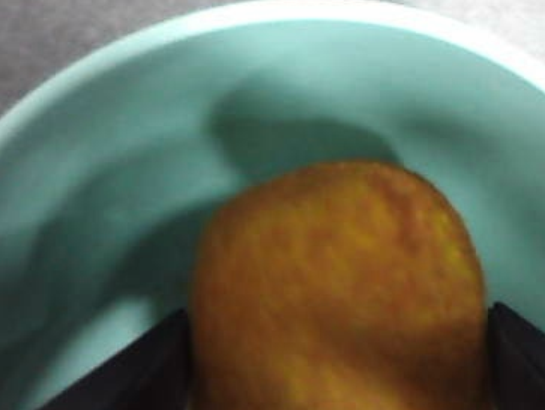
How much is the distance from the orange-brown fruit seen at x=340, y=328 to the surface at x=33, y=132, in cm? about 5.1 cm
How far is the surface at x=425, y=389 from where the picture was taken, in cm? about 10.0 cm
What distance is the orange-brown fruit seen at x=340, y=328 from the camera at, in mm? about 100 mm
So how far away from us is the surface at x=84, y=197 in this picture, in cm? about 12.7 cm
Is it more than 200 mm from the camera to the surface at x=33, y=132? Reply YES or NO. NO
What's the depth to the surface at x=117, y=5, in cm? about 14.4 cm
